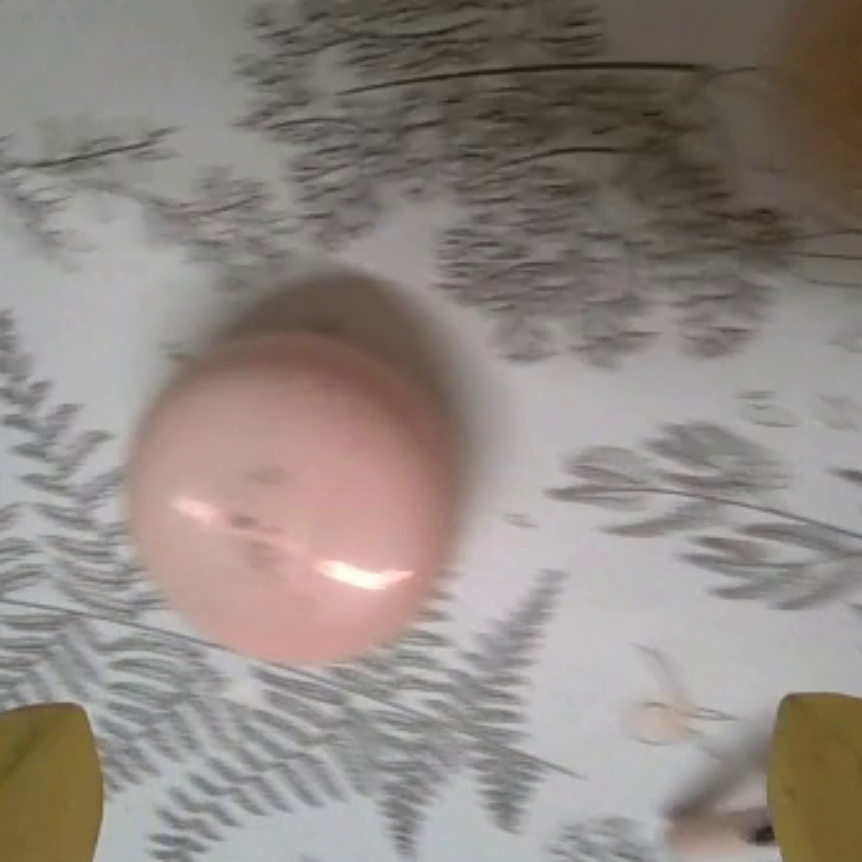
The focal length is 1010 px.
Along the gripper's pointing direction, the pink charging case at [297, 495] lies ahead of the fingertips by 4.8 centimeters.
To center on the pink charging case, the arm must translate left.
